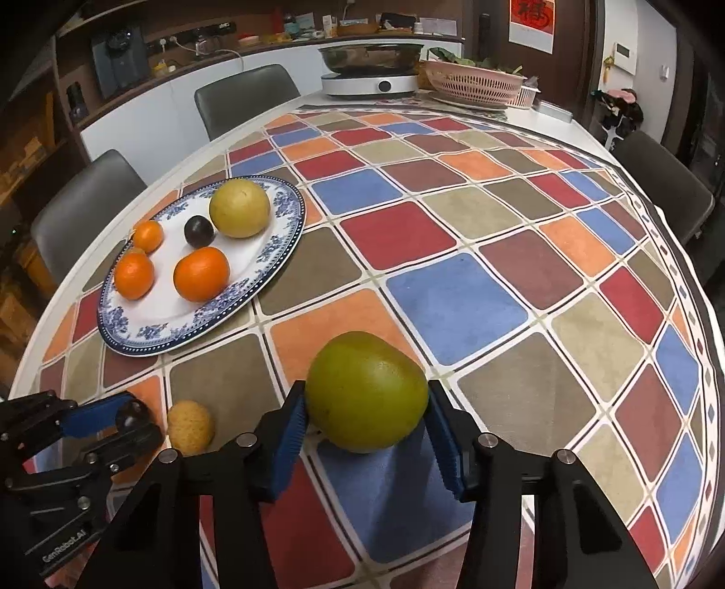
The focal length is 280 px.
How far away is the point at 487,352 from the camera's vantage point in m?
0.142

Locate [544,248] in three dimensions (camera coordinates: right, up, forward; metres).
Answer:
(0.144, 0.052, 0.190)

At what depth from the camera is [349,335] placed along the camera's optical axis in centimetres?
10.7

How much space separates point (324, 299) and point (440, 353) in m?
0.076

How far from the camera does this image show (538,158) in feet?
0.998

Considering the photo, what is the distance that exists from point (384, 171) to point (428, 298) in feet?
0.565

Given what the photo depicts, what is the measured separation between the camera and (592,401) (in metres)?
0.117

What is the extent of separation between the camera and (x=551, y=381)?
128mm

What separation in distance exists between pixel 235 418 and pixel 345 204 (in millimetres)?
188

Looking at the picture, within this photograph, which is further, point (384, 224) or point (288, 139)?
point (288, 139)

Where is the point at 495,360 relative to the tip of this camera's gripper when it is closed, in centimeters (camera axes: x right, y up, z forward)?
(6.9, 1.0, 1.0)

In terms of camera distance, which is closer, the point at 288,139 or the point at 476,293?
the point at 476,293

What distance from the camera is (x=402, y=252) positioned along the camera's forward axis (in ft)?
0.624

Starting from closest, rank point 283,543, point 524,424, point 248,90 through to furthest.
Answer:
point 283,543 → point 524,424 → point 248,90

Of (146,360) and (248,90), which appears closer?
(146,360)

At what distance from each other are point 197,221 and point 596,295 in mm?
327

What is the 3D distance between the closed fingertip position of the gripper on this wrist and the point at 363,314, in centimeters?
4.8

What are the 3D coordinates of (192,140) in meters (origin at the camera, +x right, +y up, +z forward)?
(-0.679, 0.670, 0.777)

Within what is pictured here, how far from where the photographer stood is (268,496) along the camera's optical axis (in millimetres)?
62

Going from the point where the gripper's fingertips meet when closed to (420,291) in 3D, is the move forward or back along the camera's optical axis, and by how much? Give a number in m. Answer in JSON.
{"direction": "forward", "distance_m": 0.040}

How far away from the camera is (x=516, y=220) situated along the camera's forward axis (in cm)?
21.0

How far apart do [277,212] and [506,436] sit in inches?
8.95

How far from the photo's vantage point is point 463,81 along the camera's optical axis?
1.274ft

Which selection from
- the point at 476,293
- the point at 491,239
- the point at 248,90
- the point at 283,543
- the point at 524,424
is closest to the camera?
the point at 283,543

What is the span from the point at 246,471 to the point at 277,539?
6.6 cm

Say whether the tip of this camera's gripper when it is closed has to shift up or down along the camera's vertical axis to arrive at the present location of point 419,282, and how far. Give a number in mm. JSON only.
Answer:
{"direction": "up", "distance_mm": 56}

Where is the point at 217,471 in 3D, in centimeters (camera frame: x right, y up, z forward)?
(-4.1, -4.4, 6.0)
